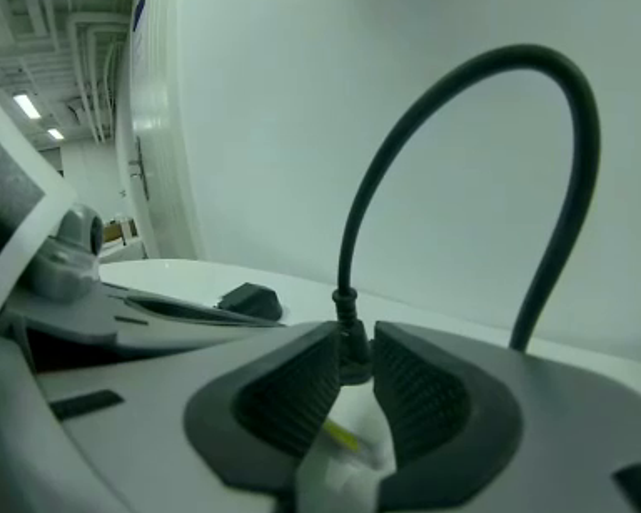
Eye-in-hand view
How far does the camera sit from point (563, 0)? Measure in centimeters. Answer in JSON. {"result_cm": 5.3}
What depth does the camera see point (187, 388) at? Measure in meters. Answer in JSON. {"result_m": 0.068}
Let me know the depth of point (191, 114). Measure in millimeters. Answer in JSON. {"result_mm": 439}
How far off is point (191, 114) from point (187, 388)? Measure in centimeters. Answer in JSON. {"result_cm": 53.7}
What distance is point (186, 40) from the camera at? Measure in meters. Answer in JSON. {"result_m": 0.373}
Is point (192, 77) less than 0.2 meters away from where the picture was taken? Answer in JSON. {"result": false}
